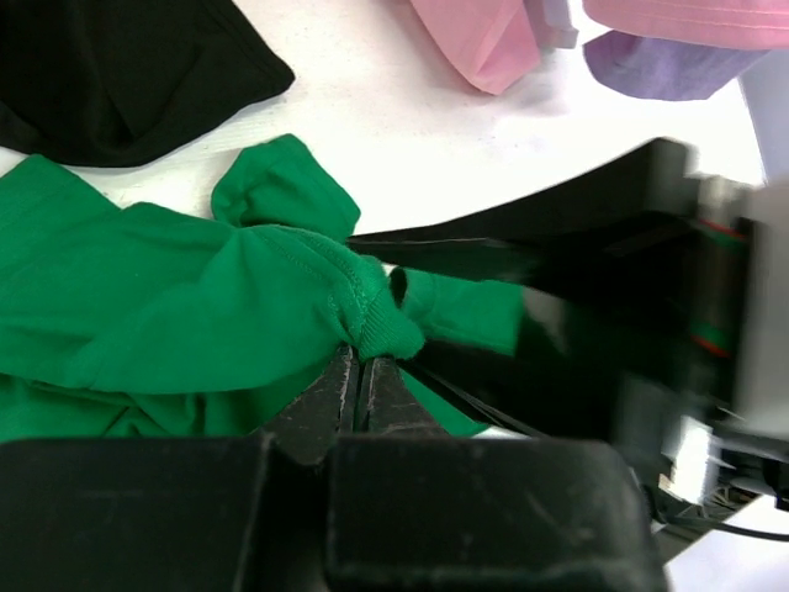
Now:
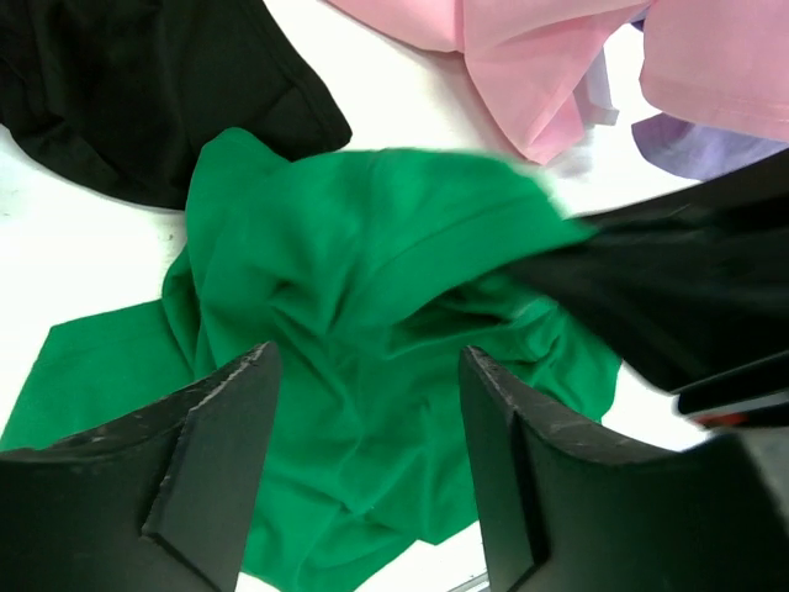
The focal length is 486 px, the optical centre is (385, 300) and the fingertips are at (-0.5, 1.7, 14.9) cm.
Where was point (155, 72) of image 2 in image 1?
[63, 18]
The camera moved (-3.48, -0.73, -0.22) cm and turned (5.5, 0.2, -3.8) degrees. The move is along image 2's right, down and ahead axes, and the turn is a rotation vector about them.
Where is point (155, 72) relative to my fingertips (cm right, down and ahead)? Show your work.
Same point in image 1: (63, 18)
Lens distortion: small
Corrected for the turn = (63, 18) rotated by (-5.5, -0.2, 3.8) degrees = (94, 57)
Parallax in x = 94 − 155 = -61 px
Pixels from centre = 94 − 385 = -291 px
Depth = (focal length × move right − pixels from centre × move ahead) / parallax = (486 × (-3.48) − (-291) × (-0.22)) / (-61) = (-1691.28 − 64.02) / (-61) = -1755.3 / (-61) = 28.8 cm
Right of the camera ≈ -13.7 cm
Down from the camera ≈ -13.7 cm
From the fingertips = (right, down, depth) − fingertips = (-13.7, -13.7, 28.8) − (-0.5, 1.7, 14.9) = (-13.2, -15.4, 13.9) cm
Would closing now pinch that exact spot? no
